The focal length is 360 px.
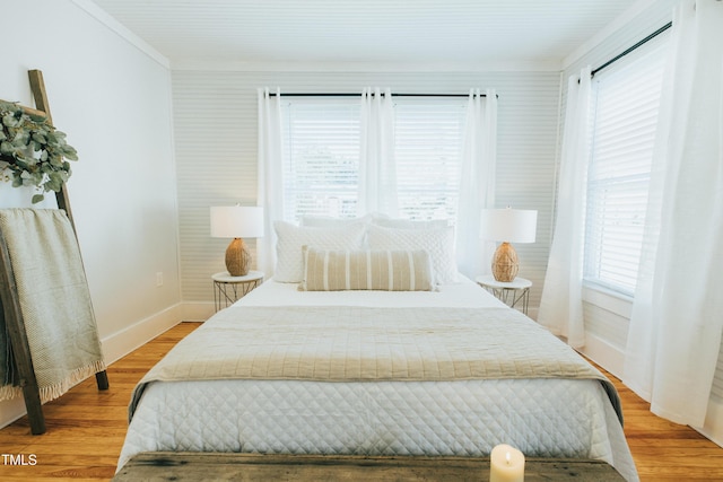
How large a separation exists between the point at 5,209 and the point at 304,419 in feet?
5.97

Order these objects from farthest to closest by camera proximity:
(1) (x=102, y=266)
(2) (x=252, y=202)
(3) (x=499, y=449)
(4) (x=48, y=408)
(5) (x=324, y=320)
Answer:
(2) (x=252, y=202) → (1) (x=102, y=266) → (4) (x=48, y=408) → (5) (x=324, y=320) → (3) (x=499, y=449)

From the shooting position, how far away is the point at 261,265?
337 centimetres

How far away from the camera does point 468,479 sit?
3.40 ft

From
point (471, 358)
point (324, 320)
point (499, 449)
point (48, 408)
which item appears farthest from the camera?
point (48, 408)

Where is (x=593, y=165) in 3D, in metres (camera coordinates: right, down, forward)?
(1.80, -0.59, 2.78)

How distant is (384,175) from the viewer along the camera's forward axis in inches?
130

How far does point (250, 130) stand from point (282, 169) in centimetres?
49

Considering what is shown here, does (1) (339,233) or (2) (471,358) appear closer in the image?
(2) (471,358)

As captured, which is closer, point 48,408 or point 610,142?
point 48,408

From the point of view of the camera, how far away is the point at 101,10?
251 centimetres

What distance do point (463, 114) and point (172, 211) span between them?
289 cm

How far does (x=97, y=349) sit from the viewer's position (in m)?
2.21

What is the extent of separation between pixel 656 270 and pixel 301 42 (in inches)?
115

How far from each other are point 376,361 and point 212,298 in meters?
2.80

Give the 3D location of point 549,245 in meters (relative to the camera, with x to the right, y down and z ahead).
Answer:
(1.78, 0.04, 3.40)

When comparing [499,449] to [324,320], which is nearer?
[499,449]

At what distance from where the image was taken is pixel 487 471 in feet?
3.51

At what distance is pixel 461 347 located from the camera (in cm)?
135

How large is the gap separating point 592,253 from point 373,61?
2.46m

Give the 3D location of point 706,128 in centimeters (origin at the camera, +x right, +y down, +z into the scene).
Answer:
(172, -56, 178)

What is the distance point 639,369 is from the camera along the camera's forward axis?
213cm

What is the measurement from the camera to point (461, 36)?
2.78 meters
